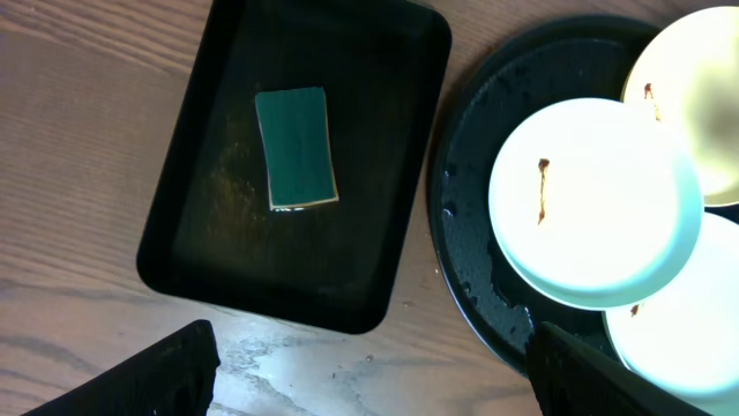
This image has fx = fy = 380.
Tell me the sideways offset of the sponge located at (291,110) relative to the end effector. Left by 6.3cm
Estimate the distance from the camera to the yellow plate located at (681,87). 37.3cm
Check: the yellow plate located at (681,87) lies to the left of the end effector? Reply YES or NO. NO
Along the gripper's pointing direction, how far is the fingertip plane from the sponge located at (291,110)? 22.4cm
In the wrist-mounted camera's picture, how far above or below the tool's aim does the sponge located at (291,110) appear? Up by 1.3cm
